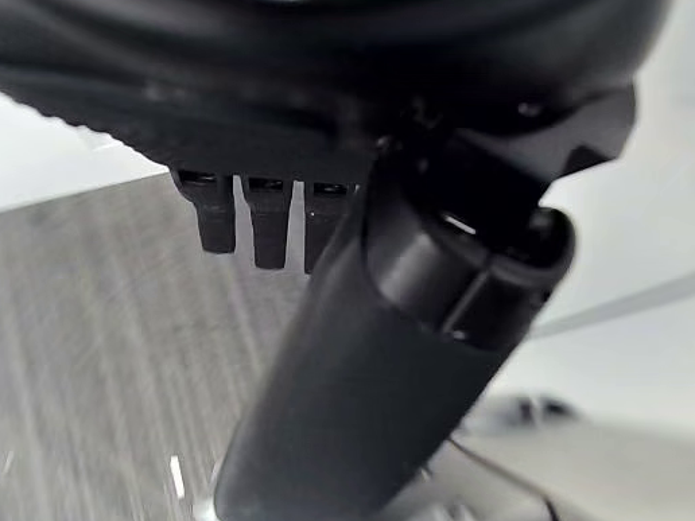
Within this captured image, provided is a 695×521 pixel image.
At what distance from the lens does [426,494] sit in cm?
10.3

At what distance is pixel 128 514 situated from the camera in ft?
1.798

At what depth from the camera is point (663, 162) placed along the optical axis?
22.4 cm

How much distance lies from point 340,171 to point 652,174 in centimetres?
23.4

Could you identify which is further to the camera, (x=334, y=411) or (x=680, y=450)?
(x=680, y=450)

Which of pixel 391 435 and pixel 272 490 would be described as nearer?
pixel 391 435

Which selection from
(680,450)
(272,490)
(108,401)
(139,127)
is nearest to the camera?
(139,127)

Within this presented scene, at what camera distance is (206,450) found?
581 mm

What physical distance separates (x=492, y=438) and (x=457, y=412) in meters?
0.072

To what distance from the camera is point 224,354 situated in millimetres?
621

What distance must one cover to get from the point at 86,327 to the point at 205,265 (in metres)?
0.197

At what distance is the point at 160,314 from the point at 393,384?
2.110ft

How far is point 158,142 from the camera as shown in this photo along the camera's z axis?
0.068 m

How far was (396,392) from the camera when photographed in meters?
0.061

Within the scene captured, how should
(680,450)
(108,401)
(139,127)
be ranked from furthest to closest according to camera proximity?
1. (108,401)
2. (680,450)
3. (139,127)

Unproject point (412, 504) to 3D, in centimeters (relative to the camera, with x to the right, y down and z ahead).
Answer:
(1.6, 6.1, 10.1)

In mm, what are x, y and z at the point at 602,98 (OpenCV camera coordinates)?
(39, -25, 66)

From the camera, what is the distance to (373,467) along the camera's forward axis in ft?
0.240

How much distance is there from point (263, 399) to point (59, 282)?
2.275 ft

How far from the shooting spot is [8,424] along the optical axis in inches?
21.96

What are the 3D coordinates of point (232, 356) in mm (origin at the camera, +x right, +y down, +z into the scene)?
(-179, 149, 621)

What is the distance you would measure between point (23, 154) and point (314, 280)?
0.675m

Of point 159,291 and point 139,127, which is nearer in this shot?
point 139,127
